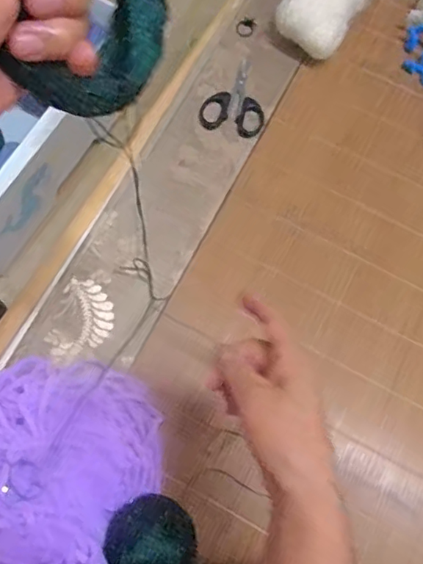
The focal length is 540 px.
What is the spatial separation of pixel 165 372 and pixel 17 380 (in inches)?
5.82

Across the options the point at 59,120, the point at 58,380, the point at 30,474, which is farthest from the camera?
the point at 59,120

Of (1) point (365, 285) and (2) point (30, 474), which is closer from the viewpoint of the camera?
(2) point (30, 474)

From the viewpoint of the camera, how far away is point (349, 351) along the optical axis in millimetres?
586

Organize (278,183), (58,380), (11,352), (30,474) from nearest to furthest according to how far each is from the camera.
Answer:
(30,474), (58,380), (11,352), (278,183)

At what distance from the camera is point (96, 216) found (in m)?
0.61

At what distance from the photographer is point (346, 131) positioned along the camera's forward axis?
0.68 metres

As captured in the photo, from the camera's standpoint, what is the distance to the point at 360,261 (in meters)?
0.61

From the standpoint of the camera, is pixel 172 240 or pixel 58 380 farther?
pixel 172 240

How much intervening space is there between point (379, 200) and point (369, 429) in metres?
0.27

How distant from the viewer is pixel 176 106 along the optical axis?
668mm

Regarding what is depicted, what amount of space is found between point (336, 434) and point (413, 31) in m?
0.51

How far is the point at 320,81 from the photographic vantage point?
27.26 inches

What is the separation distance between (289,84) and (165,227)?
0.25m

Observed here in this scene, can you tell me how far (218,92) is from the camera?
0.67 meters

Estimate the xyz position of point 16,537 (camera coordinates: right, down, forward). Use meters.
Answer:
(-0.151, 0.197, 0.417)

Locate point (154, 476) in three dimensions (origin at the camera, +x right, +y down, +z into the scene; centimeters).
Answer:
(-5.3, 18.0, 50.4)

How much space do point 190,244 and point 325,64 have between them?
30.9 centimetres

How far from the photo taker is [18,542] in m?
0.42

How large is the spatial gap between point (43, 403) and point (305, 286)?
298 mm

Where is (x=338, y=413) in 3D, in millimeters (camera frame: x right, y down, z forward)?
(129, 133, 558)

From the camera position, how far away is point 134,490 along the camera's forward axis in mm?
481

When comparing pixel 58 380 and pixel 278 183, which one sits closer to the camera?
pixel 58 380
